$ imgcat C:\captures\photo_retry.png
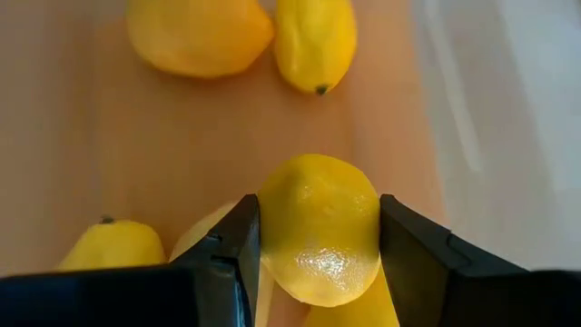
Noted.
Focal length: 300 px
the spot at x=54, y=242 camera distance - 17.2 centimeters
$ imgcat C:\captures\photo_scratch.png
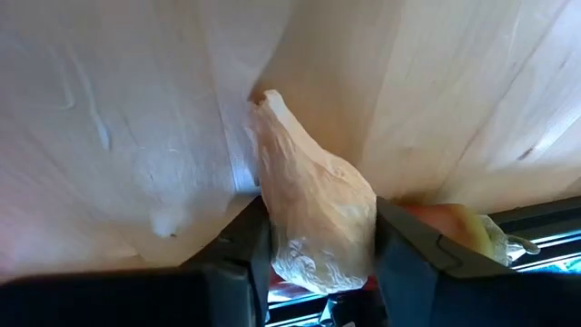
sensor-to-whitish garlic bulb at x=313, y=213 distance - 8.4 centimeters
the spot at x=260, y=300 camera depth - 7.7 centimeters
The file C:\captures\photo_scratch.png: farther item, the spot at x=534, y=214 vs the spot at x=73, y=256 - The spot at x=534, y=214
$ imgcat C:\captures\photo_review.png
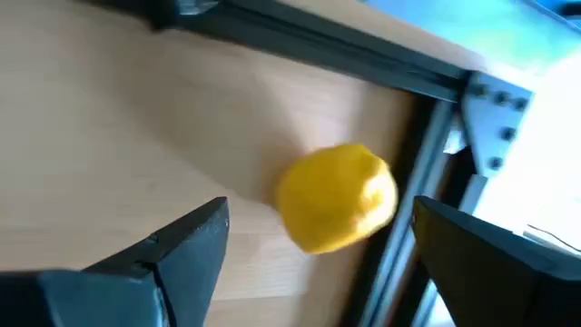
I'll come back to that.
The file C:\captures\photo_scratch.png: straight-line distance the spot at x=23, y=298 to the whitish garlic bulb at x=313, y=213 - 6.2 centimeters
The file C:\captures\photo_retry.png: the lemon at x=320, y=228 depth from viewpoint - 9.3 centimeters
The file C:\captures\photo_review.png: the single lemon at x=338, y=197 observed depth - 12.9 centimeters
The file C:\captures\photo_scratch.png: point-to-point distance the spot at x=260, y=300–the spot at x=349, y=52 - 6.9 centimeters
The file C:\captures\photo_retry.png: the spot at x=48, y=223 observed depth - 17.3 centimeters
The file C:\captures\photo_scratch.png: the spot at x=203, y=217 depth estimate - 11.9 centimeters
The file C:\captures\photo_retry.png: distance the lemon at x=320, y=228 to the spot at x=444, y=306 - 4.0 centimeters
